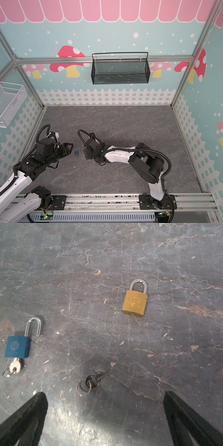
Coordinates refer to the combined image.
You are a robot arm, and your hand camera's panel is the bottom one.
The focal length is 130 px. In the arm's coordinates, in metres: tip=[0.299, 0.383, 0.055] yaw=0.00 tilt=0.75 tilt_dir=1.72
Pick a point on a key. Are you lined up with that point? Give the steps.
Key: pixel (94, 378)
Where the gripper would land if lowered straight down: (109, 390)
Error right in the image ≈ -0.017 m
Error up in the image ≈ 0.012 m
Image right, in the arm's axes = (cos(yaw), sin(yaw)) = (cos(0.00), sin(0.00)) = (1.000, 0.000)
Image up, in the arm's axes = (-sin(yaw), cos(yaw)) = (0.000, 1.000)
Move = error right * image right + error up * image up = -0.017 * (1.000, 0.000) + 0.012 * (0.000, 1.000) = (-0.017, 0.012) m
Target = tip + move = (0.299, 0.383) + (-0.017, 0.012) = (0.282, 0.395) m
Distance to move = sqrt((-0.017)^2 + 0.012^2) = 0.021 m
Lined up (within 0.02 m)? 0.021 >= 0.02, so no
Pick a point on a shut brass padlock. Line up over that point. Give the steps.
Shut brass padlock: pixel (135, 303)
Where the gripper would land if lowered straight down: (109, 390)
Error right in the image ≈ 0.031 m
Error up in the image ≈ 0.089 m
Image right, in the arm's axes = (cos(yaw), sin(yaw)) = (cos(0.00), sin(0.00)) = (1.000, 0.000)
Image up, in the arm's axes = (-sin(yaw), cos(yaw)) = (0.000, 1.000)
Move = error right * image right + error up * image up = 0.031 * (1.000, 0.000) + 0.089 * (0.000, 1.000) = (0.031, 0.089) m
Target = tip + move = (0.299, 0.383) + (0.031, 0.089) = (0.330, 0.472) m
Distance to move = sqrt(0.031^2 + 0.089^2) = 0.094 m
Lined up to begin with (within 0.02 m)? 0.094 >= 0.02, so no
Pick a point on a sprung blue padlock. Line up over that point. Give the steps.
Sprung blue padlock: pixel (18, 347)
Where the gripper would land if lowered straight down: (109, 390)
Error right in the image ≈ -0.108 m
Error up in the image ≈ 0.045 m
Image right, in the arm's axes = (cos(yaw), sin(yaw)) = (cos(0.00), sin(0.00)) = (1.000, 0.000)
Image up, in the arm's axes = (-sin(yaw), cos(yaw)) = (0.000, 1.000)
Move = error right * image right + error up * image up = -0.108 * (1.000, 0.000) + 0.045 * (0.000, 1.000) = (-0.108, 0.045) m
Target = tip + move = (0.299, 0.383) + (-0.108, 0.045) = (0.191, 0.428) m
Distance to move = sqrt((-0.108)^2 + 0.045^2) = 0.117 m
Lined up to begin with (within 0.02 m)? 0.117 >= 0.02, so no
